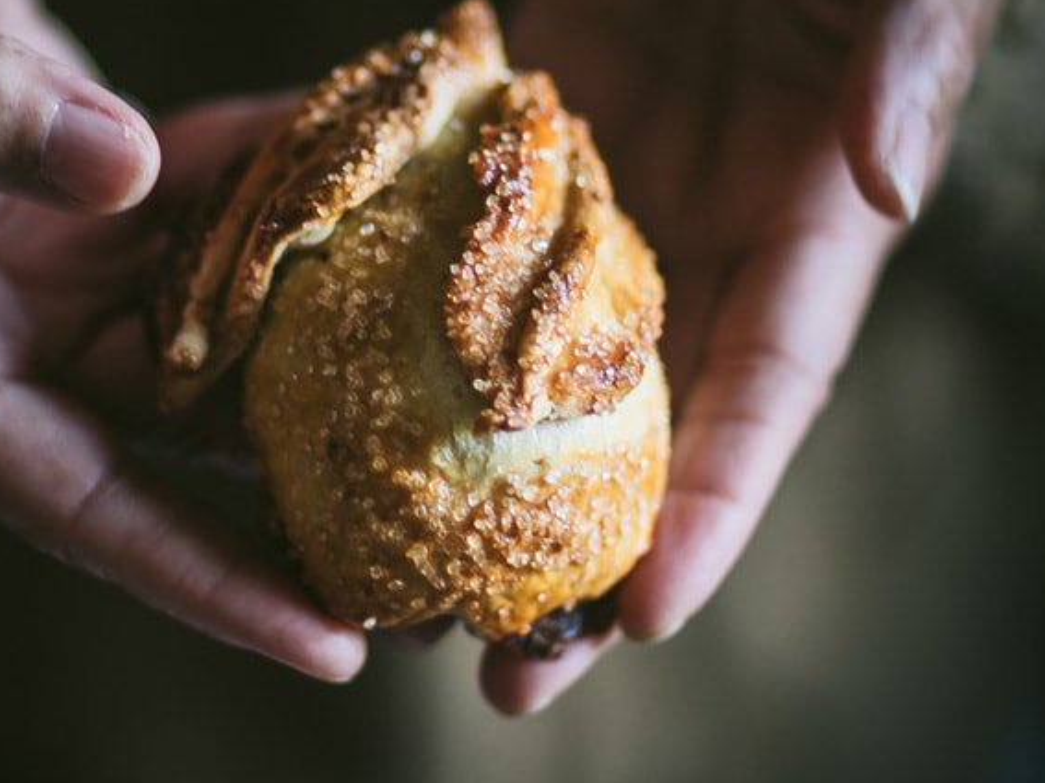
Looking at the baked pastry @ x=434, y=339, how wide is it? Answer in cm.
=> 6.8
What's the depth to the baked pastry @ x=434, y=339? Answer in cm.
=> 24.0
